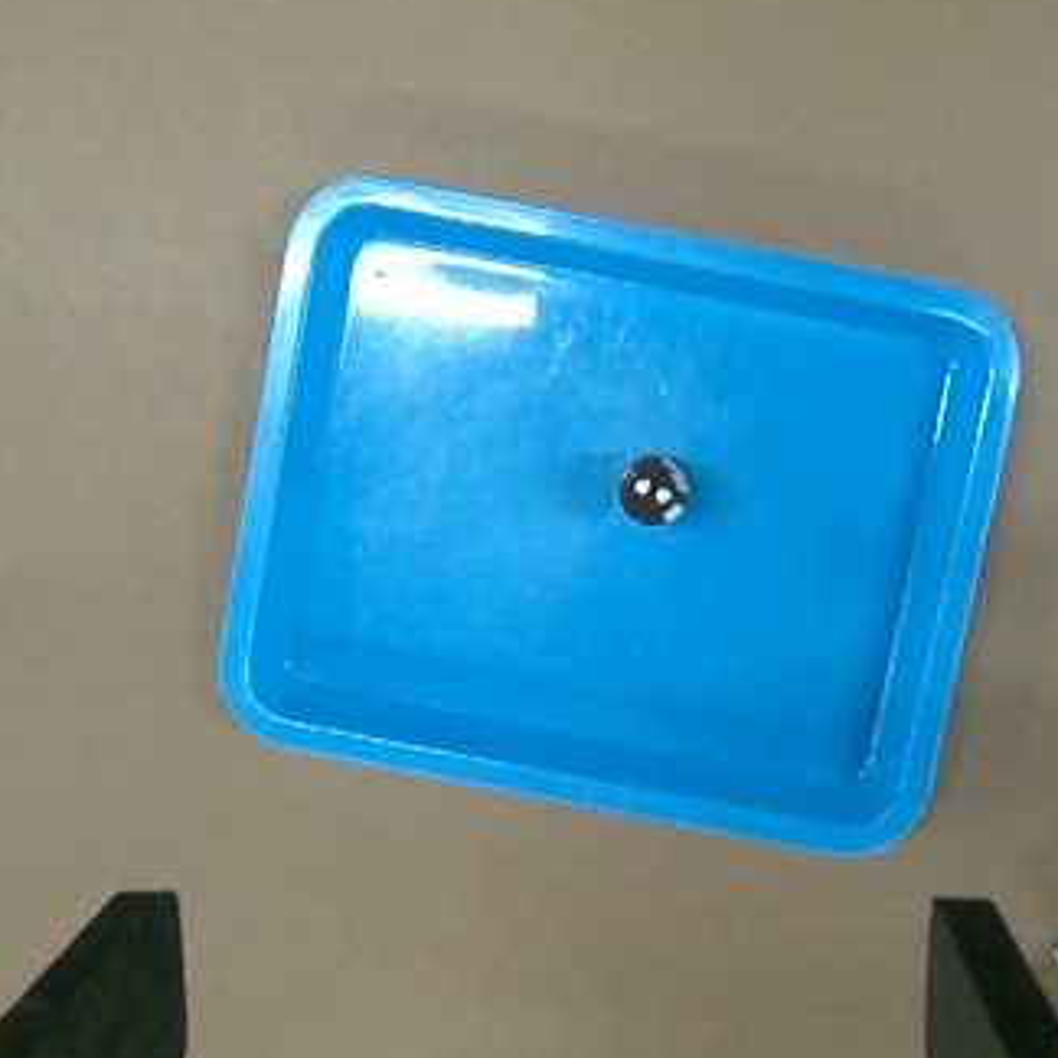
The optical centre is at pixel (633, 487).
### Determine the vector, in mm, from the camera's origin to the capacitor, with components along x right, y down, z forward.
[9, 0, 548]

